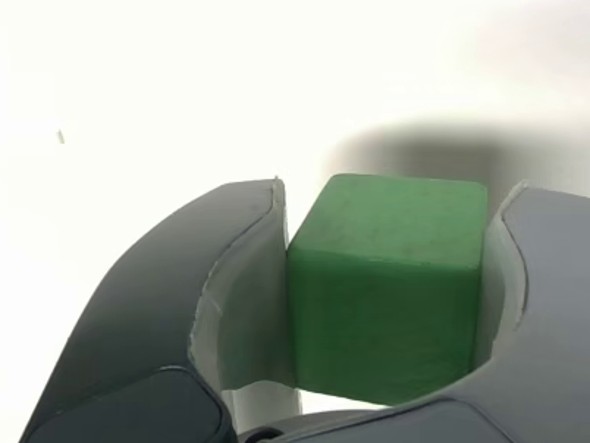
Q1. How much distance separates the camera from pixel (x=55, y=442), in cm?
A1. About 7 centimetres from the camera.

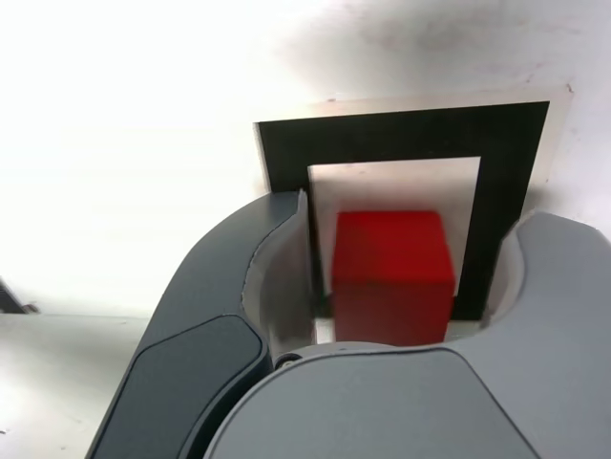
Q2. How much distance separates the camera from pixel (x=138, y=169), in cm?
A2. About 15 centimetres from the camera.

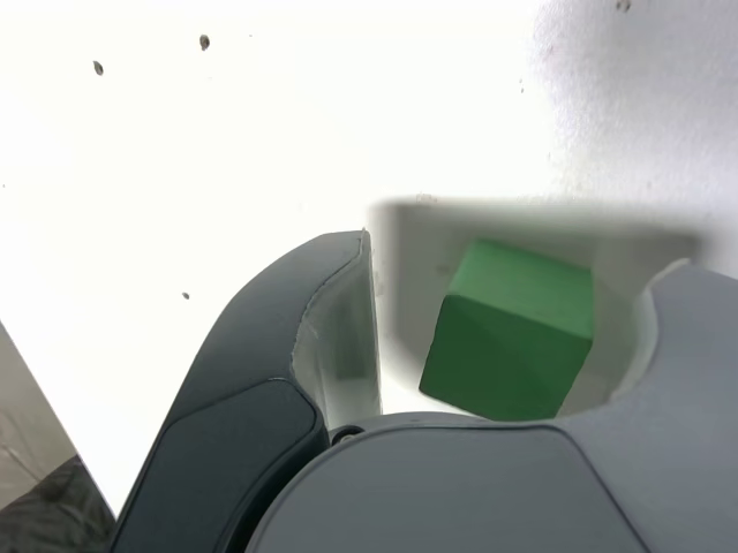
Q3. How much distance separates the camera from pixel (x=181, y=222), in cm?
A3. About 21 centimetres from the camera.

